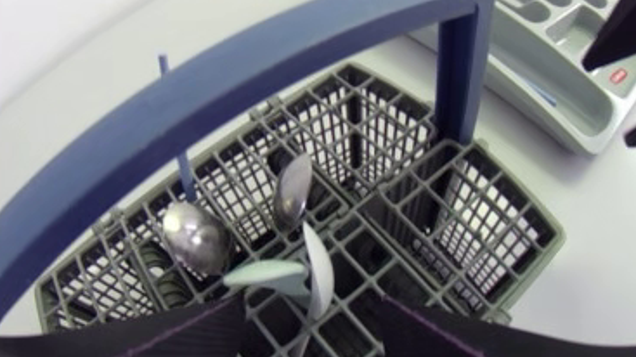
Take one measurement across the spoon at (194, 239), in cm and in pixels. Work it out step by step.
Real size ≈ 2.3 cm
Edge pixels: (180, 264), (211, 213)
Size in the image = √((211 − 180)² + (264 − 213)²) = 60 px
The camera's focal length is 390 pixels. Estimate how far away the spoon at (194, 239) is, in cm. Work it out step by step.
Depth = focal length × real size ÷ size in the image = 390 × 2.3 ÷ 60 = 14.9 cm
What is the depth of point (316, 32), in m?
0.075
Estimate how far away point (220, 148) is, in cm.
18.9
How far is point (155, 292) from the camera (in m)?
0.160
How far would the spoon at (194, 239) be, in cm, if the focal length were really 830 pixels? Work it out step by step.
Depth = focal length × real size ÷ size in the image = 830 × 2.3 ÷ 60 = 31.8 cm
